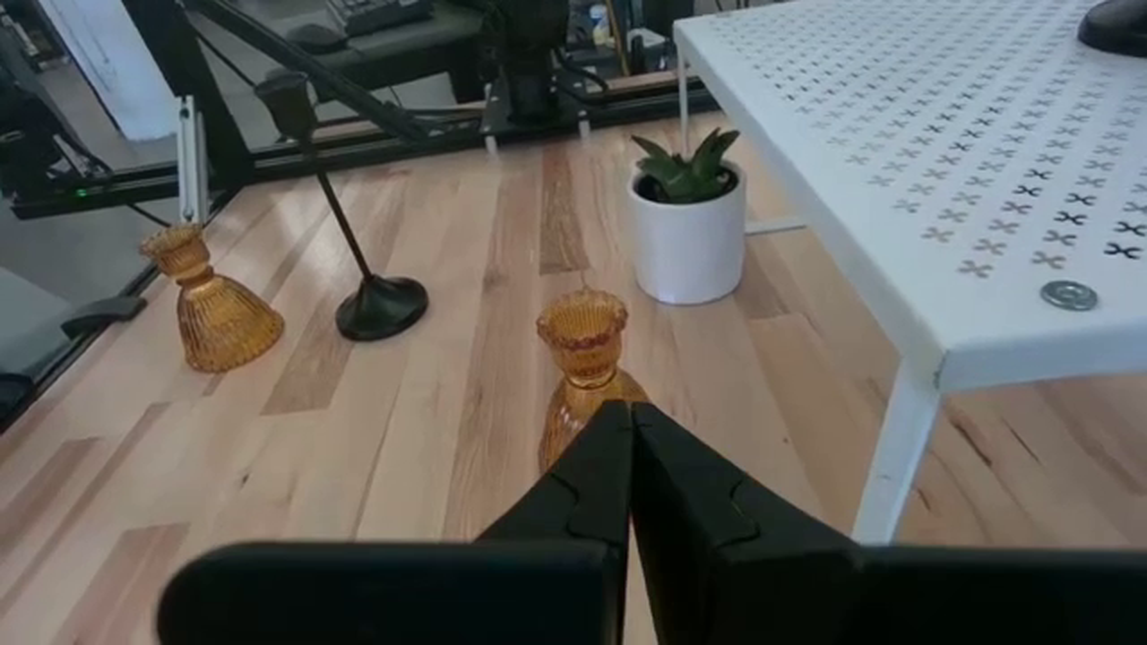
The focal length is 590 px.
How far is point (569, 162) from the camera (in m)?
0.60
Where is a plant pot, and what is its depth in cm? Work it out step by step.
Pixel: (687, 235)
Edges: (631, 235), (742, 231)
Size in the image = √((742 - 631)² + (235 - 231)²) = 111 px
True size ≈ 6.9 cm
Distance from the camera = focal length × true size / size in the image = 590 × 6.9 / 111 = 36.7 cm
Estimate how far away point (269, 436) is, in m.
0.34
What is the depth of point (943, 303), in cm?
12.5
